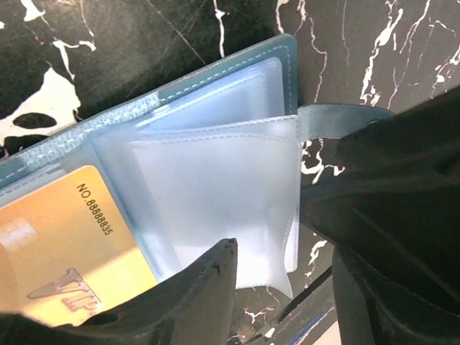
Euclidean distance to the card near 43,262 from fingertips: 8 centimetres
